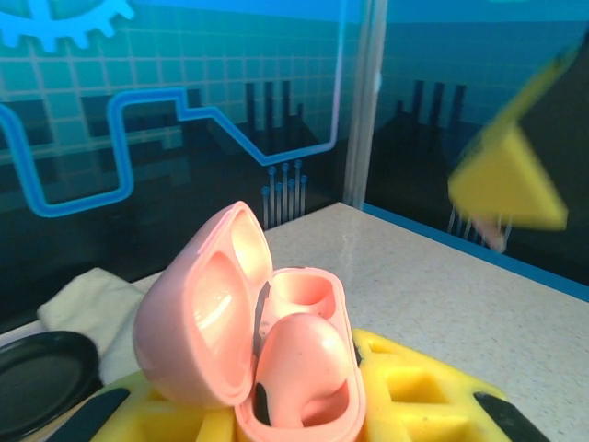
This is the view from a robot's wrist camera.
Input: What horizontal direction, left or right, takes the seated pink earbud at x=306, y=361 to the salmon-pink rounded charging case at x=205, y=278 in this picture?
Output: left
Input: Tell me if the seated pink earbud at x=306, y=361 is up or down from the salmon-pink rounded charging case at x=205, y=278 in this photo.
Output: down
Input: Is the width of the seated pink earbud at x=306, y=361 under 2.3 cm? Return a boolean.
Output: true
